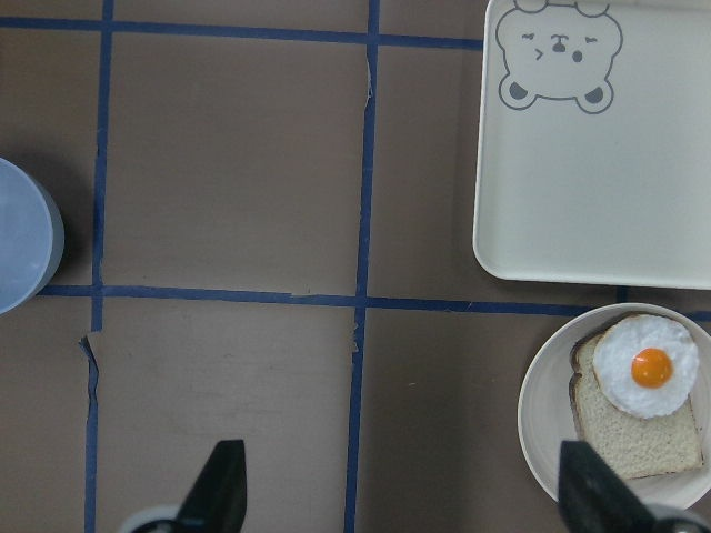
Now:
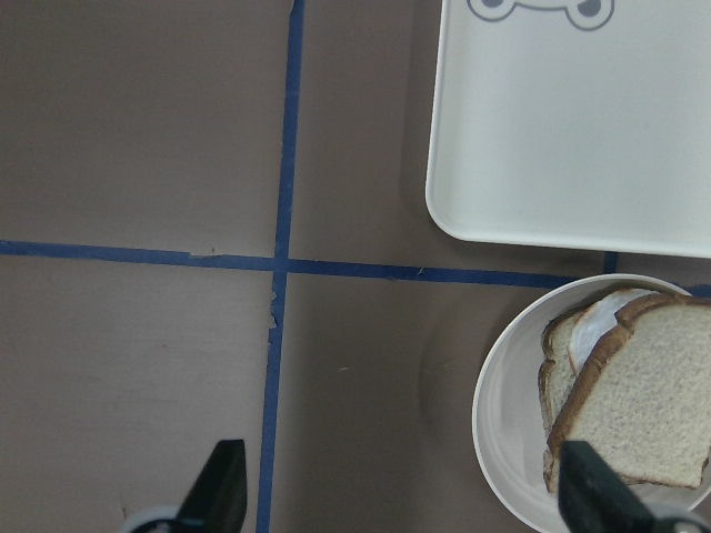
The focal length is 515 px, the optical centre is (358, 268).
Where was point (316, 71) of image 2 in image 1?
[386, 153]
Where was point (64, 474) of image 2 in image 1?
[191, 473]
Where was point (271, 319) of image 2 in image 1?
[354, 344]
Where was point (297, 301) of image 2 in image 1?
[374, 330]
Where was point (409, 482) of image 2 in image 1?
[466, 477]
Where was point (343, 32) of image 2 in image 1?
[406, 124]
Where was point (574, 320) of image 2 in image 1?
[595, 341]
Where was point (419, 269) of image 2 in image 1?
[469, 303]
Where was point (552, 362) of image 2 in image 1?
[580, 375]
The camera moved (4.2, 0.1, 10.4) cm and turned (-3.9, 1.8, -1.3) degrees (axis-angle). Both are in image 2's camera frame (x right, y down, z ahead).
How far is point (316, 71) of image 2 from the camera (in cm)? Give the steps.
Same point in image 1: (386, 153)
Lens distortion: small
Without the rotation = (386, 153) rotated by (3.9, -1.8, 1.3) degrees = (373, 116)
Parallax in x = 373 − 316 = 57 px
Pixels from centre = 373 − 358 = 15 px
Depth = (focal length × move right − pixels from centre × move ahead) ÷ parallax = (515 × 4.2 − 15 × 10.4) ÷ 57 = (2163 − 156) ÷ 57 = 2007 ÷ 57 = 35.2 cm
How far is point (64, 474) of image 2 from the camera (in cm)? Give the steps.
Same point in image 1: (191, 473)
Lens distortion: small
Without the rotation = (191, 473) rotated by (3.9, -1.8, 1.3) degrees = (173, 431)
Parallax in x = 173 − 64 = 109 px
Pixels from centre = 173 − 358 = -185 px
Depth = (focal length × move right − pixels from centre × move ahead) ÷ parallax = (515 × 4.2 − (-185) × 10.4) ÷ 109 = (2163 − (-1924)) ÷ 109 = 4087 ÷ 109 = 37.5 cm
